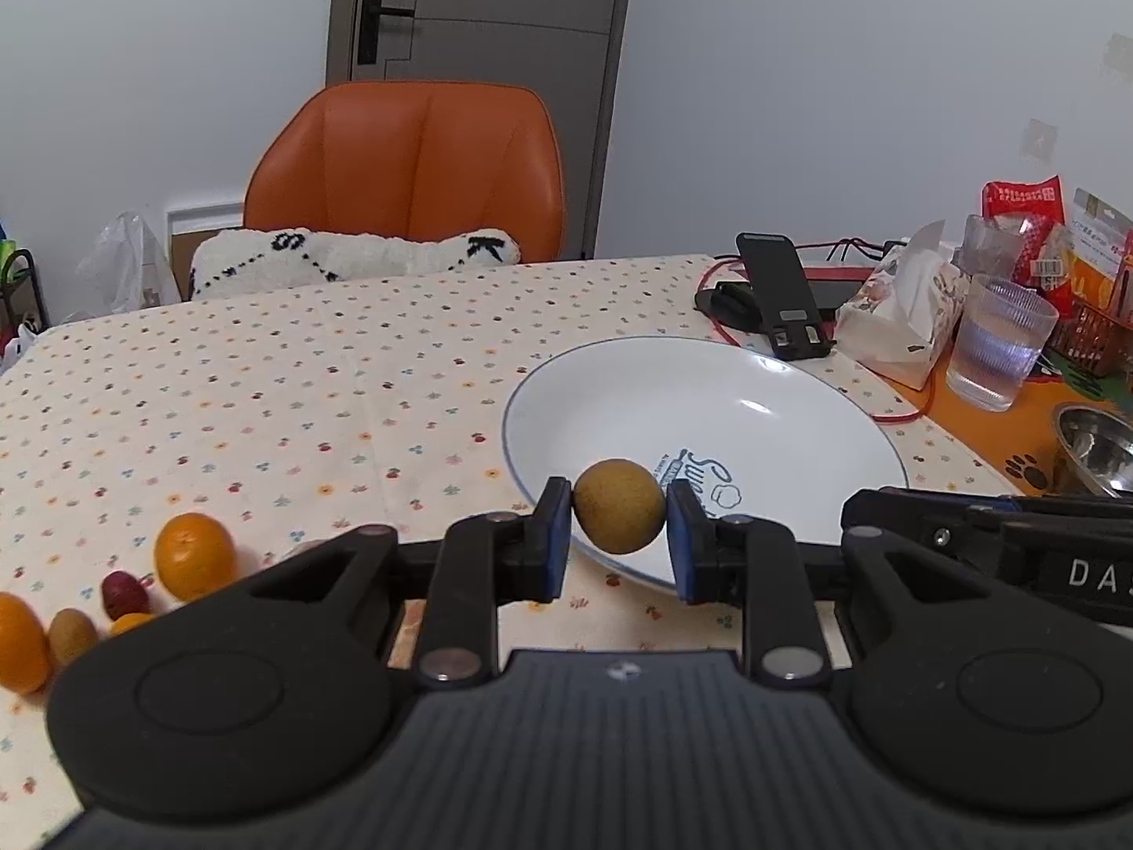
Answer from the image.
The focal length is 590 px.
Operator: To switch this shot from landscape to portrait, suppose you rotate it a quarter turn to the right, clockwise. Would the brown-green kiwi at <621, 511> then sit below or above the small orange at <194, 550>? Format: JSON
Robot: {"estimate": "below"}
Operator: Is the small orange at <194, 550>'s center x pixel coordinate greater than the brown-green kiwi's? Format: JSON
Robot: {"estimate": "no"}
